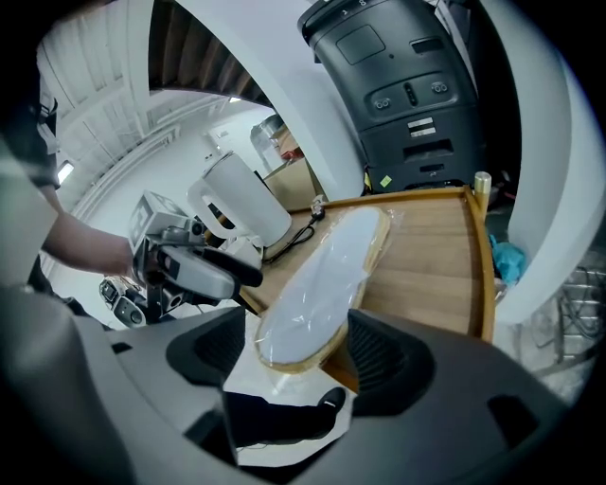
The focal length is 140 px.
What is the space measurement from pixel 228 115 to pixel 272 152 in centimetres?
289.1

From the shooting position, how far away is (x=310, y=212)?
16.06 inches

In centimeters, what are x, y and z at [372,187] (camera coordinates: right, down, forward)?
(42.5, -30.5, 70.9)

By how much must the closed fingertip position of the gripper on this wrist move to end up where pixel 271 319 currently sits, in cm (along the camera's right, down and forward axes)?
(-2.3, 4.1, 5.4)

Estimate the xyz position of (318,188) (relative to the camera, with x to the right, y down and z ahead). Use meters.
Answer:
(0.123, -0.288, 0.742)

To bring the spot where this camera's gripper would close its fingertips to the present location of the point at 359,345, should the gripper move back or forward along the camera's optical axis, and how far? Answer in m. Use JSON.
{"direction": "back", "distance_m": 0.038}

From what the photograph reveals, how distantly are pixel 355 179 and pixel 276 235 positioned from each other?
0.685 meters

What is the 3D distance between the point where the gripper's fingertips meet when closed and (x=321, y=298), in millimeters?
54

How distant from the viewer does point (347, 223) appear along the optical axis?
0.237m

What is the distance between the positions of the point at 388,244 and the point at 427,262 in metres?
0.060

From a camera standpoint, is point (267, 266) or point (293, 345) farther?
point (267, 266)

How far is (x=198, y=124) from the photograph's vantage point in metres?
2.256

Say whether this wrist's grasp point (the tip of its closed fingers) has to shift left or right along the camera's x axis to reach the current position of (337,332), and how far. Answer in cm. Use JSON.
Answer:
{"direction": "right", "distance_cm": 4.4}

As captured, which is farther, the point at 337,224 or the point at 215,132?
the point at 215,132

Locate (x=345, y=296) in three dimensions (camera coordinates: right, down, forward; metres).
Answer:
(0.049, 0.054, 0.134)

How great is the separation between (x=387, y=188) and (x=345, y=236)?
617mm

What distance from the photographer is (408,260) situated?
151 mm

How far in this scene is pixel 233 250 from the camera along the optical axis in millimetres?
335

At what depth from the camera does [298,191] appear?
80.4 centimetres

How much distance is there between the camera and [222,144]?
104.64 inches

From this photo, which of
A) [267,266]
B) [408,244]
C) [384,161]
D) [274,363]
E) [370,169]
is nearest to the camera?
[274,363]

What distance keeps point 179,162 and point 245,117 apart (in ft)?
6.434

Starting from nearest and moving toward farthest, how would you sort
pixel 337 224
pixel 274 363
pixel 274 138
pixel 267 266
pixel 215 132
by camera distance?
pixel 274 363 → pixel 337 224 → pixel 267 266 → pixel 274 138 → pixel 215 132

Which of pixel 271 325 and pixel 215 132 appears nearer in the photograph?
pixel 271 325

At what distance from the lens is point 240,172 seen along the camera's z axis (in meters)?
0.319

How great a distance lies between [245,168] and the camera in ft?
1.092

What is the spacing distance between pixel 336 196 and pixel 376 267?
0.629 meters
